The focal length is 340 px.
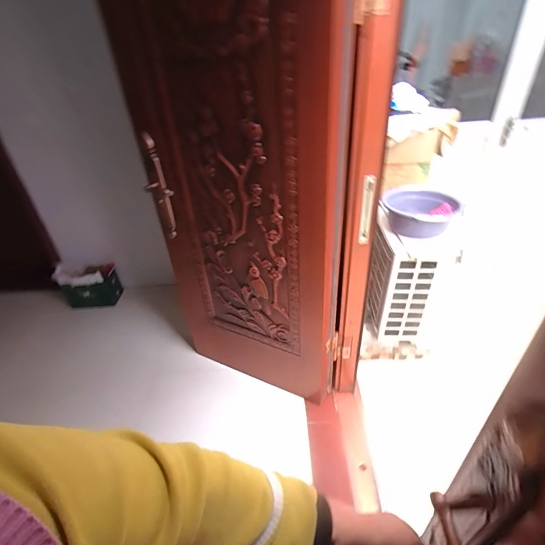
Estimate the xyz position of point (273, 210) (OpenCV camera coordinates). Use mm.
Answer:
(3, -211, 1159)

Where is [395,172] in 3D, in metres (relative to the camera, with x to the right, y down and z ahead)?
(0.665, -0.540, 1.852)

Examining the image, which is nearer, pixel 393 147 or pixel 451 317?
pixel 393 147

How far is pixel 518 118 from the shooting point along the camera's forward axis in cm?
210.7

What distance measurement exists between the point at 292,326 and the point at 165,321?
1.15 metres

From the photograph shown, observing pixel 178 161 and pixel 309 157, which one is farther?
pixel 178 161

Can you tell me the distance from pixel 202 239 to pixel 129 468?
4.005 ft

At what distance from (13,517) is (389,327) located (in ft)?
5.71

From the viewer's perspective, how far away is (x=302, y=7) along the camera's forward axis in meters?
0.82

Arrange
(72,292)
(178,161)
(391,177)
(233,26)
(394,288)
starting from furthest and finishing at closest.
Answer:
(72,292), (391,177), (394,288), (178,161), (233,26)

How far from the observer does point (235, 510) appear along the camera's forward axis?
0.33 meters

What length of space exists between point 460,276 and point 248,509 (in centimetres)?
244.3

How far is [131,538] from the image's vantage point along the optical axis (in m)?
0.25

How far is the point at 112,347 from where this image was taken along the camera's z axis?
2332mm

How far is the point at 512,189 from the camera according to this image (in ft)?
7.43

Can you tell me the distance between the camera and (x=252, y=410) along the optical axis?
1.81 meters

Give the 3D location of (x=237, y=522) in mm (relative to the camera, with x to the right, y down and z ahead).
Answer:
(-33, 238, 326)

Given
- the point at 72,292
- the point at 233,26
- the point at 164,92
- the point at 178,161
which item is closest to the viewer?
the point at 233,26

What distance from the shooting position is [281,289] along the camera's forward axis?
138.0 centimetres

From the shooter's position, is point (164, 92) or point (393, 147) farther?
point (393, 147)

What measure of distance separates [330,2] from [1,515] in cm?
101.4

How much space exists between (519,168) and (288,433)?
2.16 m

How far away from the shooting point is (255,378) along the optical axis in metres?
1.91
